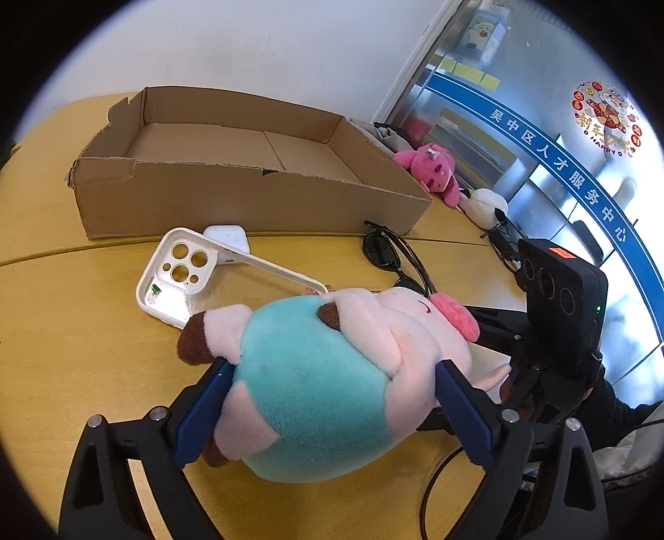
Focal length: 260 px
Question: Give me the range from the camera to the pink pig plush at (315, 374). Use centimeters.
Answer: 9.2 cm

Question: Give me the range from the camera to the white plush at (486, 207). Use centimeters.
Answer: 63.6 cm

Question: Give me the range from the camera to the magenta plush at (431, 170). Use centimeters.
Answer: 61.1 cm

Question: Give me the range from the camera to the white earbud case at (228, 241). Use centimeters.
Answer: 20.8 cm

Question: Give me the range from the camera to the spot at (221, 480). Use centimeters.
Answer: 11.1 cm

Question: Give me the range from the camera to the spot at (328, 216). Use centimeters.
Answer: 27.3 cm

